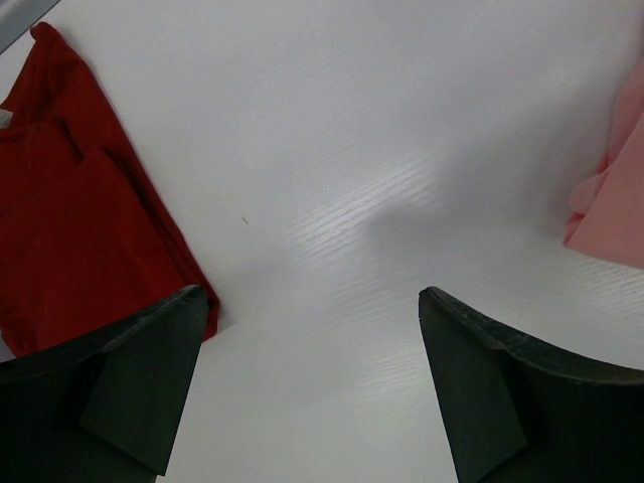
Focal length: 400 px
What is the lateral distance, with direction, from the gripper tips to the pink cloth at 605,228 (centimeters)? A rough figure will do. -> 15 centimeters right.
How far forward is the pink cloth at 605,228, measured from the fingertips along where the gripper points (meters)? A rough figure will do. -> The pink cloth at 605,228 is 0.05 meters ahead.
